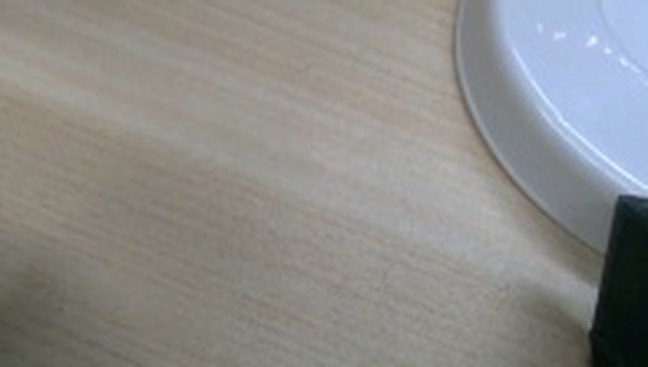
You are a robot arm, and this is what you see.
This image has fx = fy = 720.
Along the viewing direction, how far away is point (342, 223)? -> about 0.110 m
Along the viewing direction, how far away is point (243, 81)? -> about 0.120 m
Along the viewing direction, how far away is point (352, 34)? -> about 0.127 m
